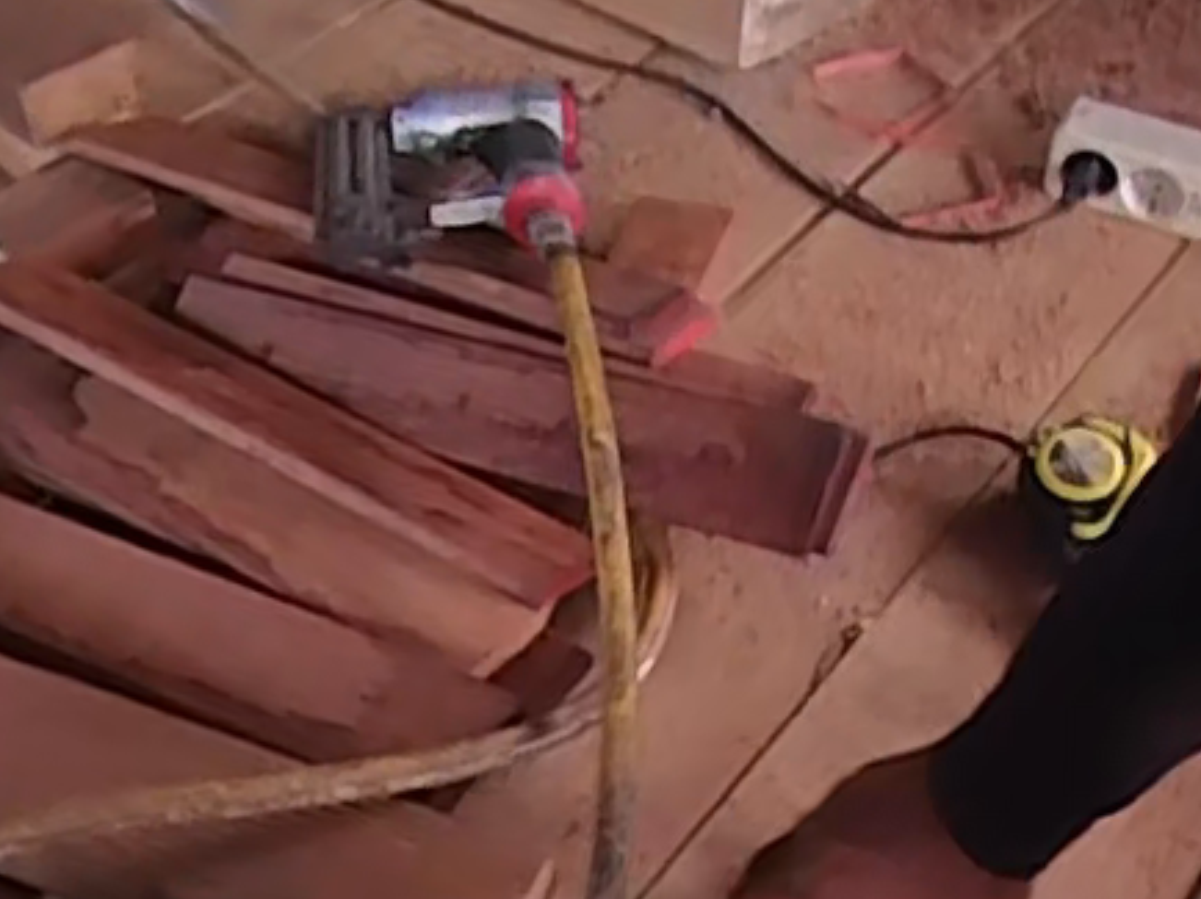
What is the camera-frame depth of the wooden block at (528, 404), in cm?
82.9
